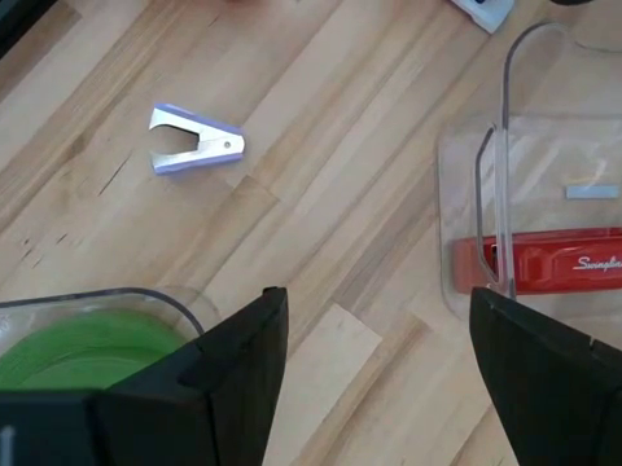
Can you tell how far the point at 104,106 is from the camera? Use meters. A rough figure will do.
About 0.27 m
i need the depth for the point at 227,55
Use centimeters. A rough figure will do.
About 28 cm
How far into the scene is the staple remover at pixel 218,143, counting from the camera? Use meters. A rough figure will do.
About 0.26 m
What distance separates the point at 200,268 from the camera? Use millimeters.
About 272 mm
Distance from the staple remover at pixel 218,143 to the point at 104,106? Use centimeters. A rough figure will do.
About 8 cm
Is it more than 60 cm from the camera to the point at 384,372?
No
